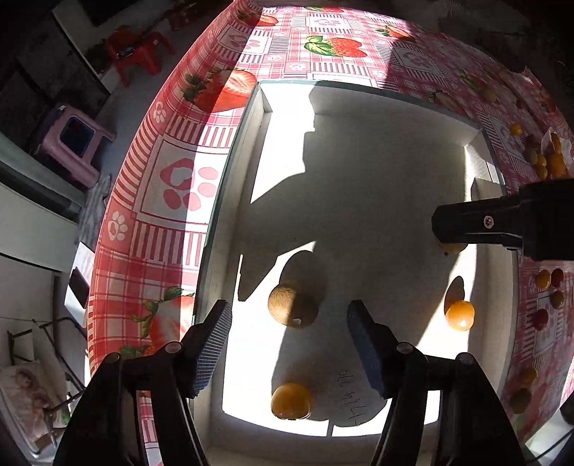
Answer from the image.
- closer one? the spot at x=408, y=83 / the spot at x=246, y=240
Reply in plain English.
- The spot at x=246, y=240, it seems.
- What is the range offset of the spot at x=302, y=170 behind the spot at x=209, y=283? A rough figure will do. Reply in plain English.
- 4 cm.
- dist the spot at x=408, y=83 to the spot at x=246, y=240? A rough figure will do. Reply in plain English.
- Best guess: 26 cm.
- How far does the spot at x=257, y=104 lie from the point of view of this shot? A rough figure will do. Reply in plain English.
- It's 16 cm away.
